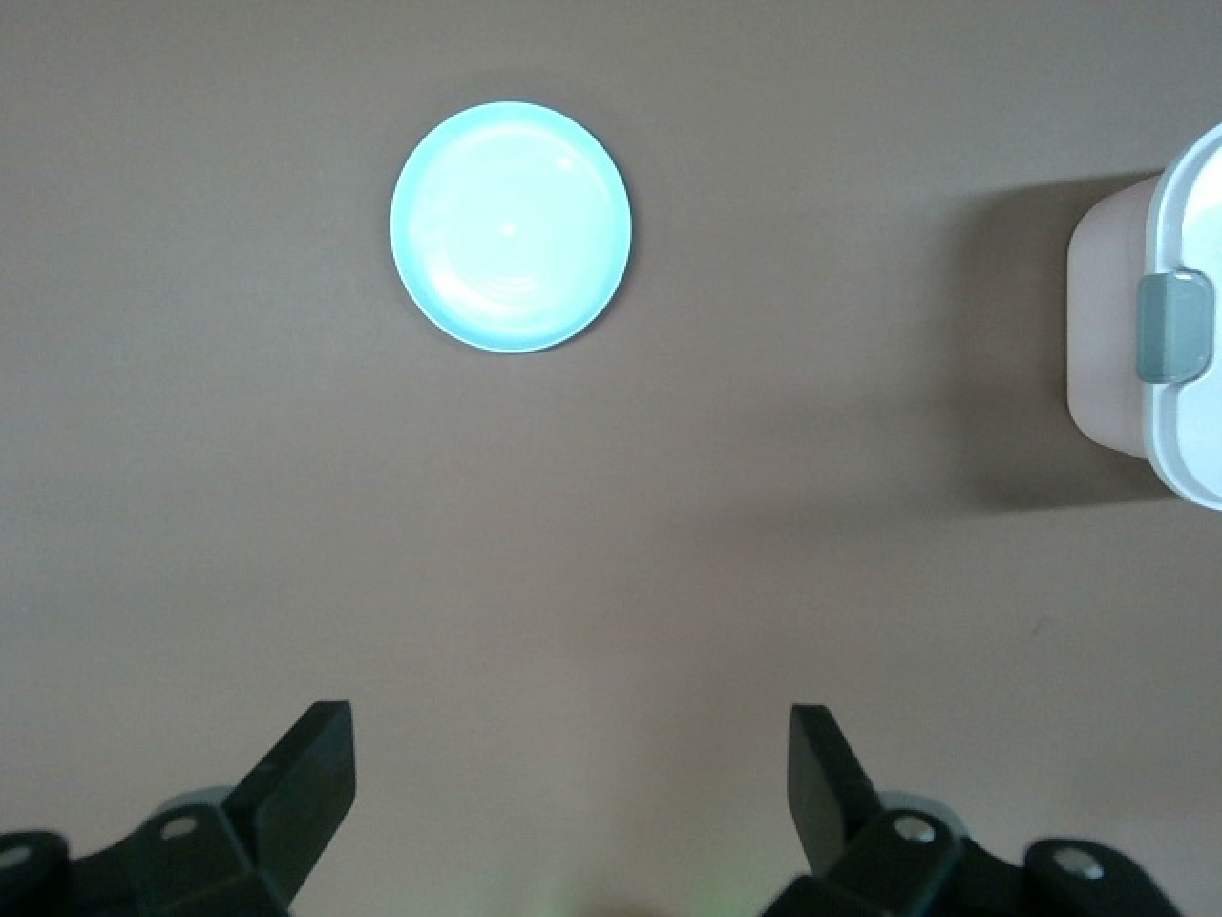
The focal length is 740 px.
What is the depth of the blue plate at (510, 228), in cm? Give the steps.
Physical span ≈ 18.6 cm
Opposite edges: (511, 102), (511, 352)
Apparent span = 352 - 102 = 250 px
Depth = focal length · physical span / apparent span = 740 · 18.6 / 250 = 55.1 cm
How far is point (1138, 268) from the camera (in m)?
0.462
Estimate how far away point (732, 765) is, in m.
0.653
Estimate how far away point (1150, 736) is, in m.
0.640
